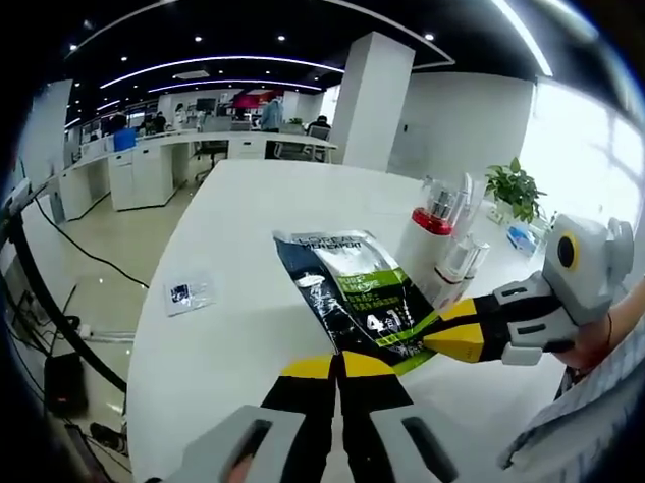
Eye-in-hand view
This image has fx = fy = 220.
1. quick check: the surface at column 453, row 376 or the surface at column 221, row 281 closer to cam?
The surface at column 453, row 376.
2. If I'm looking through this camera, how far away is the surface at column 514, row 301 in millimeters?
112 mm.
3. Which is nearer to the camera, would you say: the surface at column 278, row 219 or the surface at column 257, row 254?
The surface at column 257, row 254.
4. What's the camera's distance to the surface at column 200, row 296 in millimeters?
211 mm.
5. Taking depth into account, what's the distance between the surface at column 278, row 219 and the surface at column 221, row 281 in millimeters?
189 mm.
